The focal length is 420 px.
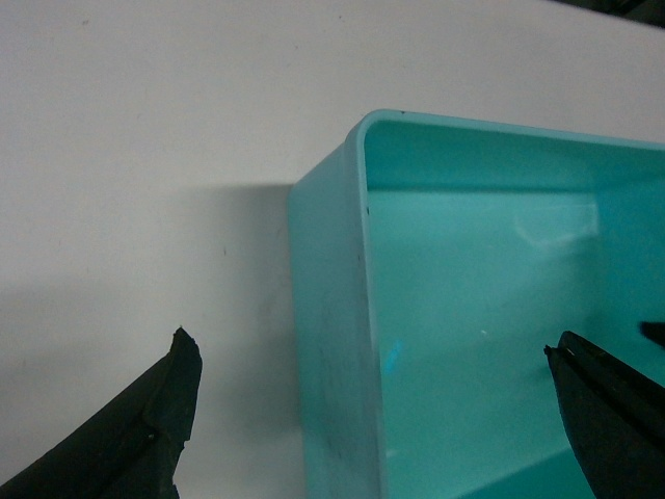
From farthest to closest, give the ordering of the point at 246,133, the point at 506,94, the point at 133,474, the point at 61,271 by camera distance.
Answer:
1. the point at 506,94
2. the point at 246,133
3. the point at 61,271
4. the point at 133,474

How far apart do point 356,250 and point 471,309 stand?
174 millimetres

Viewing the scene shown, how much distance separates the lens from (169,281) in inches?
8.27

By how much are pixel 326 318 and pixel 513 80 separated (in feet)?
0.86

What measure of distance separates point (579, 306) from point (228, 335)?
11.68 inches

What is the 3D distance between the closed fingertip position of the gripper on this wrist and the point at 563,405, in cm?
4.4

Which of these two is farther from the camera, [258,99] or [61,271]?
[258,99]

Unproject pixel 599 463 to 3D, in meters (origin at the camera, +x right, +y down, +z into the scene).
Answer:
(0.052, 0.041, 0.084)

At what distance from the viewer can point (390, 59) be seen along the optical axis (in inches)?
10.97

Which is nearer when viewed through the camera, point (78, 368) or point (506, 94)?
point (78, 368)

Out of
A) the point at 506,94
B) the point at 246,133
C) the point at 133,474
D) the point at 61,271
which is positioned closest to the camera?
the point at 133,474

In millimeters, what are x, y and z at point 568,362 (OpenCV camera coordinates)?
(51, 23, 94)

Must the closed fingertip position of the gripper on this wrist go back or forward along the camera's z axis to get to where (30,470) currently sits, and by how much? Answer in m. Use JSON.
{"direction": "back", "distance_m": 0.034}

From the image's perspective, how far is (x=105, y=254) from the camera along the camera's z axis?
0.651 feet

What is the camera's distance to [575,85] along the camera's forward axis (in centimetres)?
36.8

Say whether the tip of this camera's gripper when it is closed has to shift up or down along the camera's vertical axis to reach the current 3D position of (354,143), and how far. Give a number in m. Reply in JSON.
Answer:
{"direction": "up", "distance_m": 0.063}

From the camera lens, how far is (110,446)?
0.07m

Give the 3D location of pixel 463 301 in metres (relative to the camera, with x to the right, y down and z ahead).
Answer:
(0.085, 0.030, 0.296)

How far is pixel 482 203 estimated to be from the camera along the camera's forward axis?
0.31 meters

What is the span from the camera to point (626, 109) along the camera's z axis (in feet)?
1.32

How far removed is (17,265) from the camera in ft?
0.60

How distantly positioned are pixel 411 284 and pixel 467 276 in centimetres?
4.9

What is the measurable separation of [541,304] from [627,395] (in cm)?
27.6

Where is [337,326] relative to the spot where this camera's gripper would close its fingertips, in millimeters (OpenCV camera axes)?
(-11, 6, 77)

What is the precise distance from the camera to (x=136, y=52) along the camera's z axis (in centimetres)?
21.0

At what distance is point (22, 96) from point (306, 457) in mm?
226

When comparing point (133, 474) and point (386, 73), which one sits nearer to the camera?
point (133, 474)
